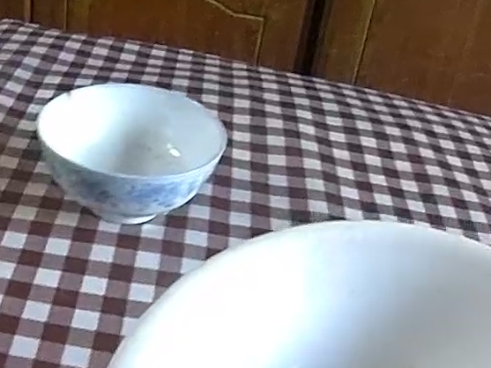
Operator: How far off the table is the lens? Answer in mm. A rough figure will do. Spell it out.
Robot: two hundred eighty-two millimetres
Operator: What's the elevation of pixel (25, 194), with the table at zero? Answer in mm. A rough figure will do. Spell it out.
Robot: zero millimetres
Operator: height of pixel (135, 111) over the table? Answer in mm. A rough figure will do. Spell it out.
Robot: forty-five millimetres
